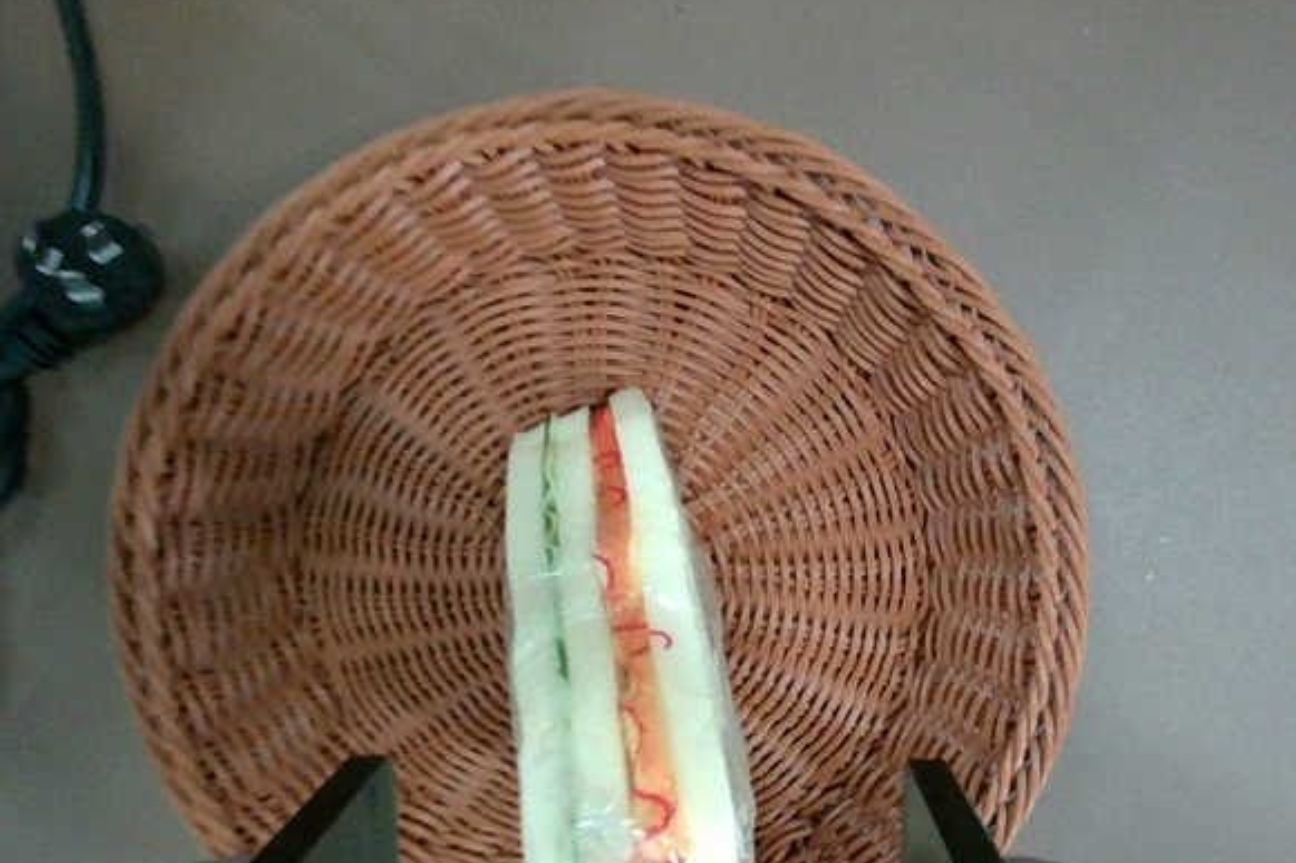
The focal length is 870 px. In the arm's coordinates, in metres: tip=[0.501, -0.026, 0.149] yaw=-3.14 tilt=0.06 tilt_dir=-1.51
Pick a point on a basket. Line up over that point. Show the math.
Basket: pixel (288, 398)
Where the gripper would land: (669, 693)
Error right in the picture ≈ -0.126 m
Error up in the picture ≈ 0.074 m
Picture right, in the arm's axes = (cos(yaw), sin(yaw)) = (cos(-3.14), sin(-3.14)) = (-1.000, -0.002)
Picture up, in the arm's axes = (-sin(yaw), cos(yaw)) = (0.002, -1.000)
Move = error right × picture right + error up × picture up = -0.126 × (-1.000, -0.002) + 0.074 × (0.002, -1.000) = (0.126, -0.074) m
New position = tip + move = (0.501, -0.026) + (0.126, -0.074) = (0.627, -0.100) m
Distance to move = √(0.126² + (-0.074)²) = 0.146 m
Lined up already (within 0.02 m)? 0.146 ≥ 0.02, so no
